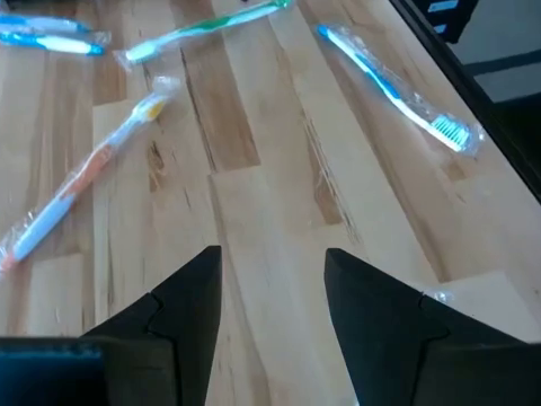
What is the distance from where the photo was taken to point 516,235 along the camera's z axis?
25.8 cm

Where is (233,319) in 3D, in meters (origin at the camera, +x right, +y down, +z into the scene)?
(-0.023, 0.073, 0.226)

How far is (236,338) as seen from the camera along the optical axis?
220 mm

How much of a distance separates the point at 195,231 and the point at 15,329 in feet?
0.432

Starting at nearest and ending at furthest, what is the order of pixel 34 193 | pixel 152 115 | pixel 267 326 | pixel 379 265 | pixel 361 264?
pixel 361 264
pixel 267 326
pixel 379 265
pixel 34 193
pixel 152 115

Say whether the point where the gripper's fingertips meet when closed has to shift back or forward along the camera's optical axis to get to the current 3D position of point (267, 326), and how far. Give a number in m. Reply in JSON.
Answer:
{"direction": "forward", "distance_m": 0.115}

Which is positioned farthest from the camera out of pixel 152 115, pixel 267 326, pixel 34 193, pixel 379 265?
pixel 152 115

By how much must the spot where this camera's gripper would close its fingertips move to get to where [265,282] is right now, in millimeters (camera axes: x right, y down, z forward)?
(-5, 32, 129)

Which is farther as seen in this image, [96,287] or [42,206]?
[42,206]

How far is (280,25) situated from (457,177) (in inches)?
8.99

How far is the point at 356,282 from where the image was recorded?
0.083 metres

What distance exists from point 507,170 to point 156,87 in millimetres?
298

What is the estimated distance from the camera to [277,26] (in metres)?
0.377

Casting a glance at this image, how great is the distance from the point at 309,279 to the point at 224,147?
0.126 m

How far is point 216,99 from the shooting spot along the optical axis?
1.058 ft

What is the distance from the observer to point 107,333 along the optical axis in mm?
58

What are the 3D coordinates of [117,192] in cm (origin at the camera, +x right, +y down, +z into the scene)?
(-11.8, -0.8, 27.2)

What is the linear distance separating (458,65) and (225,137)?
22.0cm

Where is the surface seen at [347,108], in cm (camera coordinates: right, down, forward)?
(6.5, -8.0, 31.6)

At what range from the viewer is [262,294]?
0.769ft

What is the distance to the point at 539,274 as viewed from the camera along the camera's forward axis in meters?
0.244

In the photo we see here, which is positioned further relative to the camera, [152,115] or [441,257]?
[152,115]

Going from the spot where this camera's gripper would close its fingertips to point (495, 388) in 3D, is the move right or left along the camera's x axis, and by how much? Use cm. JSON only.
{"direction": "right", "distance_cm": 2.7}

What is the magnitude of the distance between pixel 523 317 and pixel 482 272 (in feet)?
0.106

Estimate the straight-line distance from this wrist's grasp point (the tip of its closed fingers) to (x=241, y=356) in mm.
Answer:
128

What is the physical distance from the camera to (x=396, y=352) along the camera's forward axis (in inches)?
2.71
